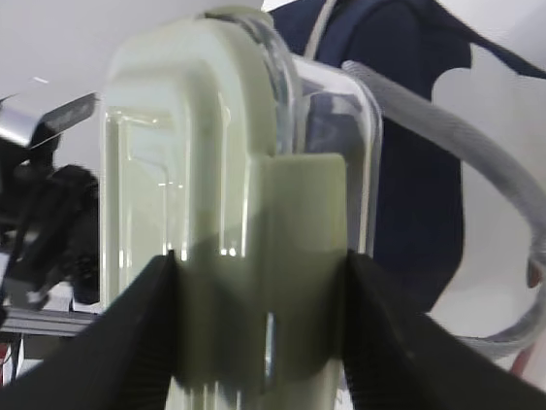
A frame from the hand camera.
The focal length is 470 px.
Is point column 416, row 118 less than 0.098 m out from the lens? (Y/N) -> N
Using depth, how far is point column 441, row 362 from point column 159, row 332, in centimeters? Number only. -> 5.0
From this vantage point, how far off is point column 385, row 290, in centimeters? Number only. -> 9.6
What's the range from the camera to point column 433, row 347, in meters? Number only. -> 0.078
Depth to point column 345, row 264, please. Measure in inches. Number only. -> 4.3
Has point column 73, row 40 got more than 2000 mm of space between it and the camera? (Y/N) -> N
